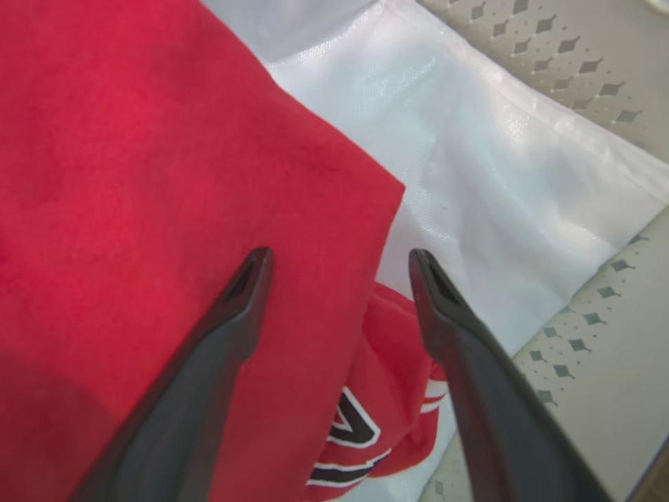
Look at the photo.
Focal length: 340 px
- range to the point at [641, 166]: 0.140 m
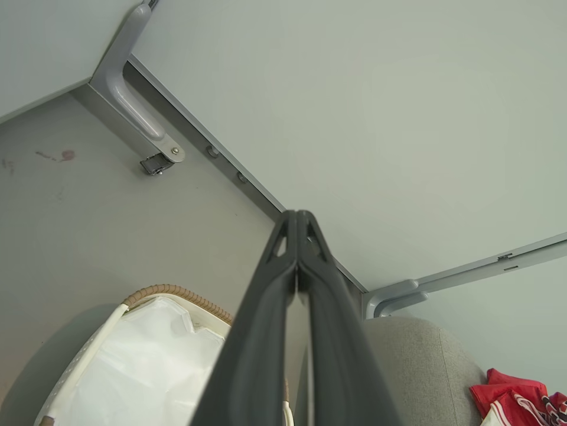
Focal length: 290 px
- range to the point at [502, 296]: 0.847 m
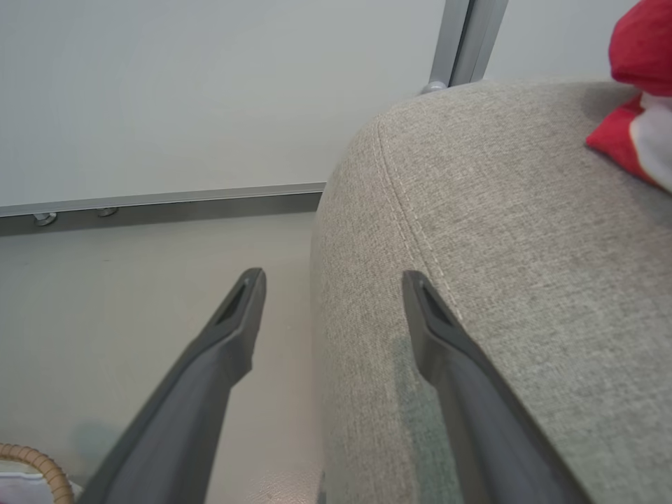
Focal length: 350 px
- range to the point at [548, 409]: 0.096 m
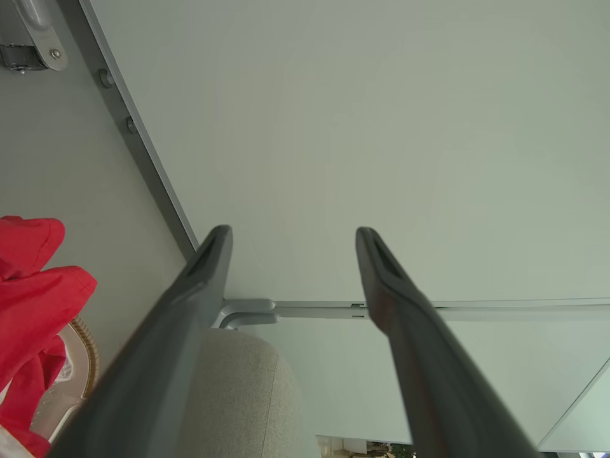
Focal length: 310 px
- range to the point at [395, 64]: 0.500 m
